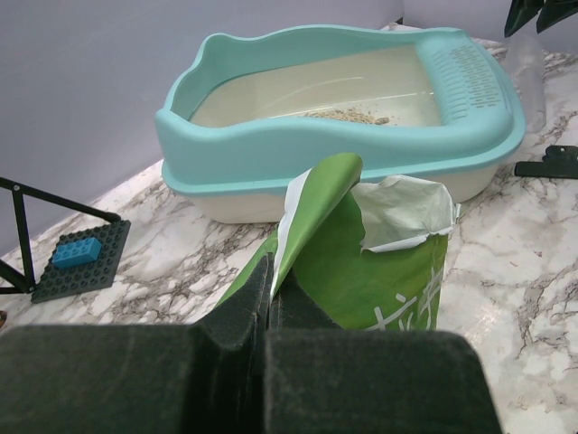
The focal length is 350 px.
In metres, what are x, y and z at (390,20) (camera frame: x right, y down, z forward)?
(0.250, -0.506, 0.883)

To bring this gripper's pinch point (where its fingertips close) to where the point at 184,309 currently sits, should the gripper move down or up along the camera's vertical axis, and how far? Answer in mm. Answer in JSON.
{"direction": "down", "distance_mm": 93}

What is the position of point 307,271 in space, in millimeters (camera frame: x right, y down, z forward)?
(7, 21, 151)

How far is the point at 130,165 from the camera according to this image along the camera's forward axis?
68.6 centimetres

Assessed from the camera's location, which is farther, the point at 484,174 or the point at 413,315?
the point at 484,174

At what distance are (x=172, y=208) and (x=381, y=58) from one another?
17.07 inches

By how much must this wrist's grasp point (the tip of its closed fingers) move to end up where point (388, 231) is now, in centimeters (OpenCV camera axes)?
(5.8, -1.4, 4.0)

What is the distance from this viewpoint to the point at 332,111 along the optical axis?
2.155 feet

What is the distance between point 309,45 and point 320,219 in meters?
0.550

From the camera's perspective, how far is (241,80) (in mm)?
648

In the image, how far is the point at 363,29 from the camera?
1.840ft

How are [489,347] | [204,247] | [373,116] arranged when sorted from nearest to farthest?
[489,347] < [204,247] < [373,116]

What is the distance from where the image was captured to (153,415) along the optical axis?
0.097 ft

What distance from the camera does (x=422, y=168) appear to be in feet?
1.247

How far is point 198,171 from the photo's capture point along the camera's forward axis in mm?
438

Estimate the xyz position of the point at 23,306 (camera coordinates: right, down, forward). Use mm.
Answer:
(-399, 128, 522)

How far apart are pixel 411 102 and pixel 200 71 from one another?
0.359 meters

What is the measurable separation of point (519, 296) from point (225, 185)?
347 mm

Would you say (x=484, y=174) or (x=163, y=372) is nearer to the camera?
(x=163, y=372)

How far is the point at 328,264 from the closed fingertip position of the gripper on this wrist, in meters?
0.025

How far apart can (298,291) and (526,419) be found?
306 millimetres

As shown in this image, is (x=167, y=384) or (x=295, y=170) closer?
(x=167, y=384)

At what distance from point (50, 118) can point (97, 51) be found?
134 millimetres

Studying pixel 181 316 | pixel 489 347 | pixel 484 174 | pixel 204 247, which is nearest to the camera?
pixel 489 347

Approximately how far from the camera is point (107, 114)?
0.617 meters

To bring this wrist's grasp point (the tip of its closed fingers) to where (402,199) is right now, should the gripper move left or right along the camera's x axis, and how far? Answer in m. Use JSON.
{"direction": "right", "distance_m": 0.069}

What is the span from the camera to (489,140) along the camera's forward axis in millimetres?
371
